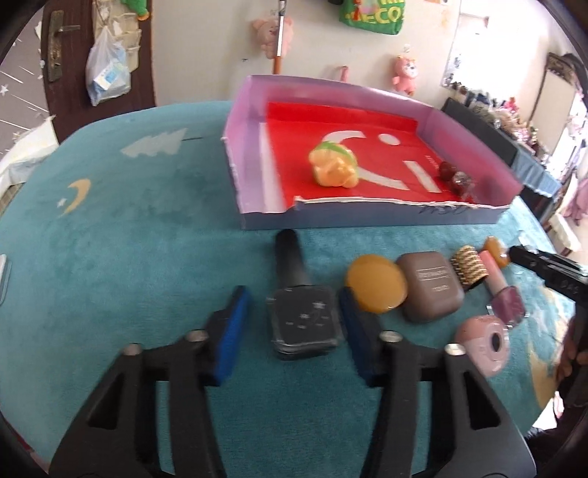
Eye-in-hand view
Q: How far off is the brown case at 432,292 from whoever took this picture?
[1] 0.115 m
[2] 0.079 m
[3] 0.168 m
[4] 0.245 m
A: 1
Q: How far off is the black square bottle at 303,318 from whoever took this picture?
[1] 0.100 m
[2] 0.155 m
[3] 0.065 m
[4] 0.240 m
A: 1
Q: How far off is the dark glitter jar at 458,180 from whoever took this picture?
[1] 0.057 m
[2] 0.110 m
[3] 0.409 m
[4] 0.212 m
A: 4
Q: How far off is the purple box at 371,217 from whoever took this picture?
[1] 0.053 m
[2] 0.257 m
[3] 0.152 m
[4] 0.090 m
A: 3
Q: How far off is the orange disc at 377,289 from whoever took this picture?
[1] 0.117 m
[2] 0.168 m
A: 1
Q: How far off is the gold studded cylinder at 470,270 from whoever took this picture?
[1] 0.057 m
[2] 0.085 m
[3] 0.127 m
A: 3
